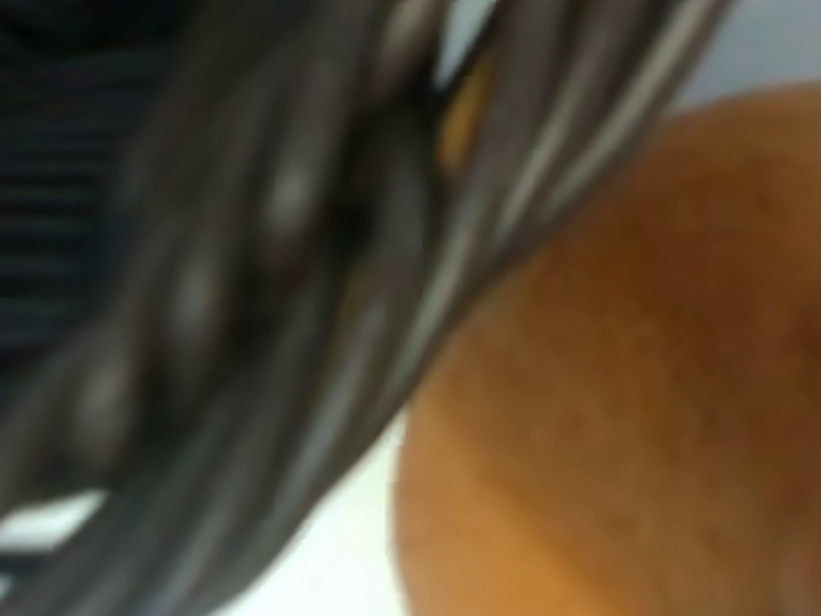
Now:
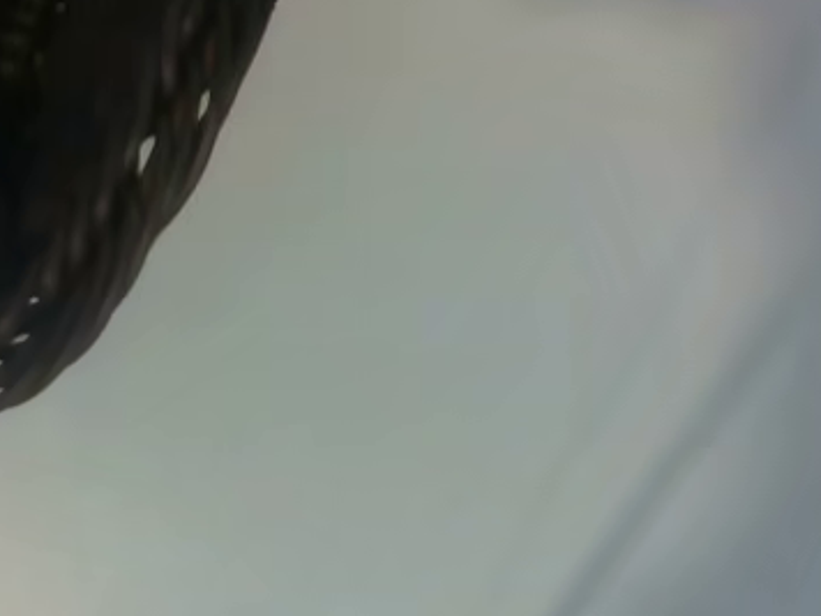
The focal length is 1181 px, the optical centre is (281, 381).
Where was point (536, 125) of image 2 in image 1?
out of view
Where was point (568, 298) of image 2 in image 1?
out of view
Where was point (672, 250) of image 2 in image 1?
out of view
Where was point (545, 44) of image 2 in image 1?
out of view
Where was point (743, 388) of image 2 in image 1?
out of view
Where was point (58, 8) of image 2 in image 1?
out of view
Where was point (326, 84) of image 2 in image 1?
out of view
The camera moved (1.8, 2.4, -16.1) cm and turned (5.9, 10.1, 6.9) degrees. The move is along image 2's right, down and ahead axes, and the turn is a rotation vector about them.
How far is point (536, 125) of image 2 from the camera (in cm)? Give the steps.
In image 1: out of view, so can't triangulate
Depth by eye ≈ 30.8 cm
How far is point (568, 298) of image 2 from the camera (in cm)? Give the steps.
In image 1: out of view, so can't triangulate
Depth by eye ≈ 31.6 cm
